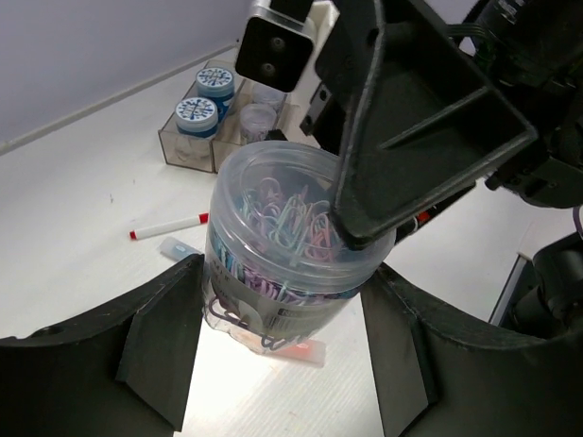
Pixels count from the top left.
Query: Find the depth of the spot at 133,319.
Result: 0.085 m
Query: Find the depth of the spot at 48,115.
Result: 0.631 m
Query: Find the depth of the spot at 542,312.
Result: 0.413 m
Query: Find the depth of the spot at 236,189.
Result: 0.114 m
